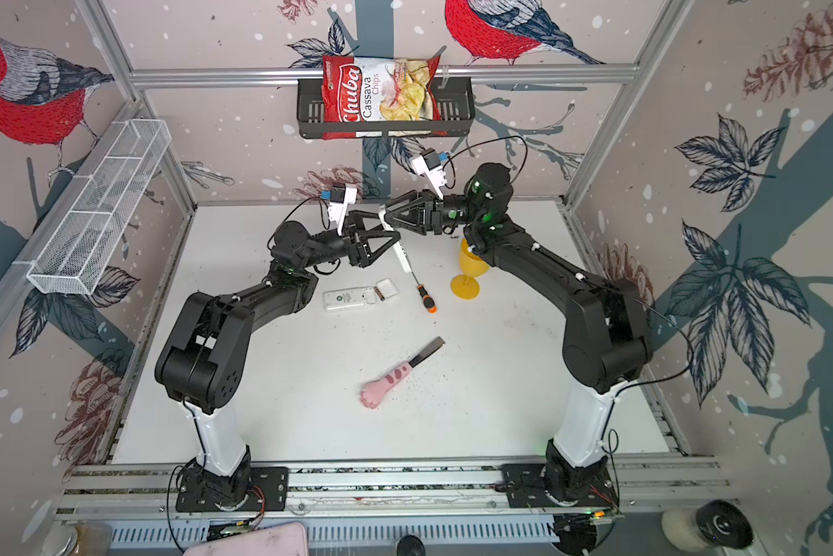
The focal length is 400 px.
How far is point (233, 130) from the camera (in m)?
1.09
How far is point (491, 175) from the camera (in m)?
0.68
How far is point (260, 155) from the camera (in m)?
1.16
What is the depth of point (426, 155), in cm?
70.6
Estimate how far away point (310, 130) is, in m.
0.94
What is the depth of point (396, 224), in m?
0.72
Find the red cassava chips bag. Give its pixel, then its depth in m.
(363, 98), 0.888 m
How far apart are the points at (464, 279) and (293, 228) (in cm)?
52.4
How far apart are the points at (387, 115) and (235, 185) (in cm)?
56.9
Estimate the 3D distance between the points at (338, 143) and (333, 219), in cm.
45.5
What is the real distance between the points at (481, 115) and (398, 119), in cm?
29.0
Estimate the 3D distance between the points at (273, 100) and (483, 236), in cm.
64.7
